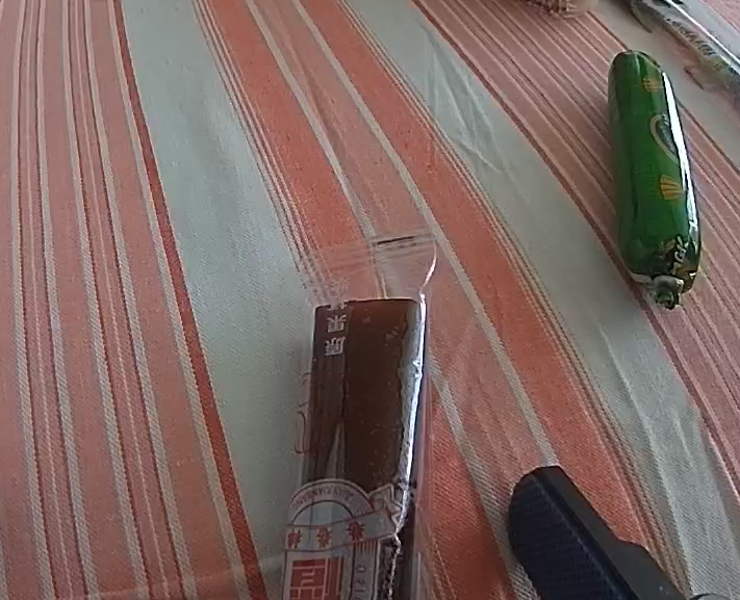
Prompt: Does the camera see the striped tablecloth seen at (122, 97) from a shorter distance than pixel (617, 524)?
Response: No.

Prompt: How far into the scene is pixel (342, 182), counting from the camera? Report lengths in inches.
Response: 6.4

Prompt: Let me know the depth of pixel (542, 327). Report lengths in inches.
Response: 5.8

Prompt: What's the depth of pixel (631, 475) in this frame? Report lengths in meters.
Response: 0.128

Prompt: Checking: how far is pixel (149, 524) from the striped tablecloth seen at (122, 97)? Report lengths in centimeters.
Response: 12.5

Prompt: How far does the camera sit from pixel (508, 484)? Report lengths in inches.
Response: 4.8

